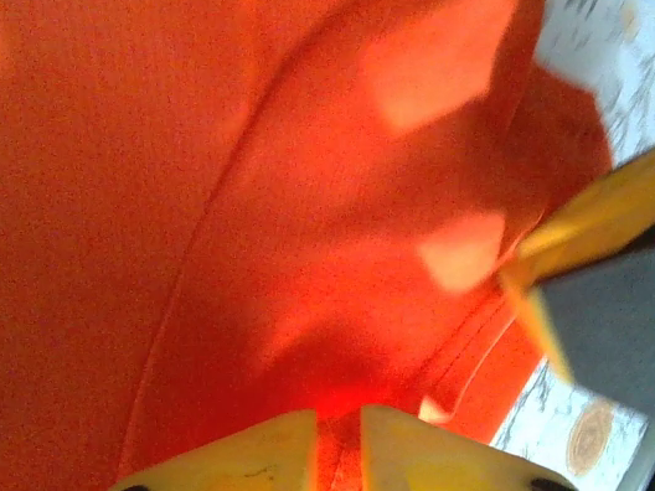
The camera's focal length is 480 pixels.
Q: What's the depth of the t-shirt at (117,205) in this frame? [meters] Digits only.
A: 0.100
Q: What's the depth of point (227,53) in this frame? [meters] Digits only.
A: 0.106
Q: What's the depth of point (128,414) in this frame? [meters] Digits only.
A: 0.104
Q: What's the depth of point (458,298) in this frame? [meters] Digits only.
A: 0.147
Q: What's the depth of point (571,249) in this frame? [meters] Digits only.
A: 0.127
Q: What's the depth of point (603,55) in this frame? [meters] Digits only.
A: 0.192
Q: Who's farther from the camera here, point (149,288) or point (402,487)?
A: point (149,288)
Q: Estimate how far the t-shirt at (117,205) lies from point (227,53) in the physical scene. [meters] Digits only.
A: 0.040
